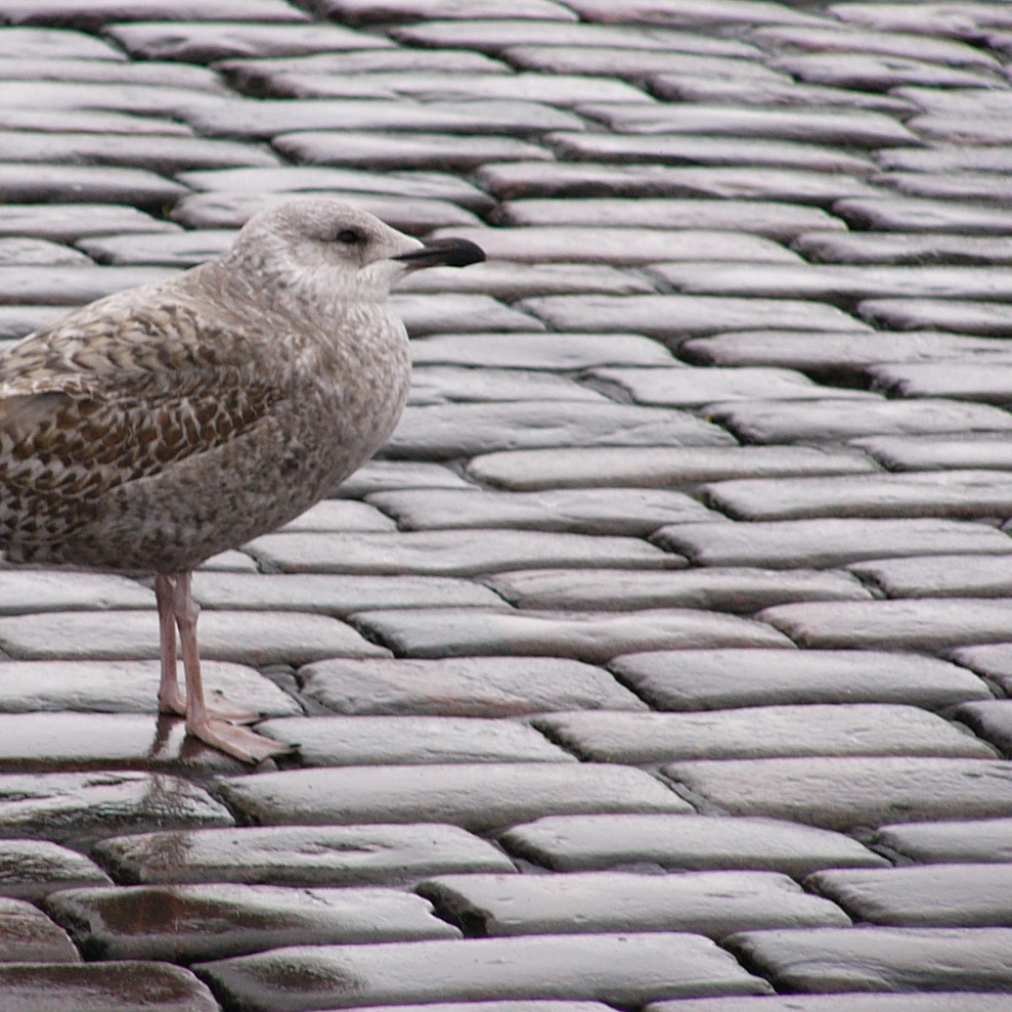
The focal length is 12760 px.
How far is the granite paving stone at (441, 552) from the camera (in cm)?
799.5
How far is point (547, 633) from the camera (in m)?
7.73
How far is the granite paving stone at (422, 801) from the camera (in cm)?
691.8
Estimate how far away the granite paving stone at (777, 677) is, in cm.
726.4
